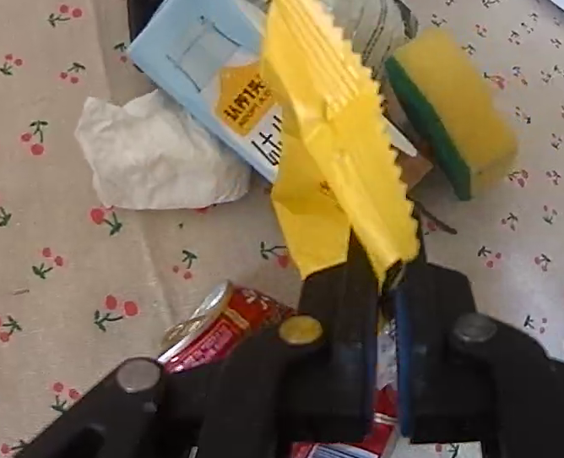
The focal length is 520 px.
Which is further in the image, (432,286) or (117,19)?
(117,19)

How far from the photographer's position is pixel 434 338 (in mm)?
84

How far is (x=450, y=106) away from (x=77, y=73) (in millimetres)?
170

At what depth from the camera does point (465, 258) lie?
0.844ft

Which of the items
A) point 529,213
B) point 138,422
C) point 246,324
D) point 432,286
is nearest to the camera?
point 138,422

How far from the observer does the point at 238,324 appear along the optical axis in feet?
0.543

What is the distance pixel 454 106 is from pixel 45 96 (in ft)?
0.592

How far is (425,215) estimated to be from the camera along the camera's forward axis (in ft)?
0.855

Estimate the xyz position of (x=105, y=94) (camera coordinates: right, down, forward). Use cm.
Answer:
(-8.4, -5.8, 22.8)

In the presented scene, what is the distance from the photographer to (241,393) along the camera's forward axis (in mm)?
75

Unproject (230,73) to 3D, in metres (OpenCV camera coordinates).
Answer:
(-0.019, -0.054, 0.177)

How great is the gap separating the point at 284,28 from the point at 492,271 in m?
0.199

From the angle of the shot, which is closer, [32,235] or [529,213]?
[32,235]

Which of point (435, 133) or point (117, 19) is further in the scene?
point (117, 19)

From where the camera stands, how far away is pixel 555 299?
0.253 meters

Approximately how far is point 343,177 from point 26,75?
0.602 ft

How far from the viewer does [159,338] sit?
20.0 cm

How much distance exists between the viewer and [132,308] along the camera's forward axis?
0.659 feet

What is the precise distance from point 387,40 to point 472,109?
6.0 cm

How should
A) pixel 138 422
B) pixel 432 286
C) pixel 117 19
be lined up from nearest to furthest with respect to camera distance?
pixel 138 422
pixel 432 286
pixel 117 19

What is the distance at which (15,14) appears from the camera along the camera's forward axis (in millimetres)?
225

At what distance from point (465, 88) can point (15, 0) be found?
227 millimetres

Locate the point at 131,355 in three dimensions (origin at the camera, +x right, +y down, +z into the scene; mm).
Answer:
(-59, 51, 194)
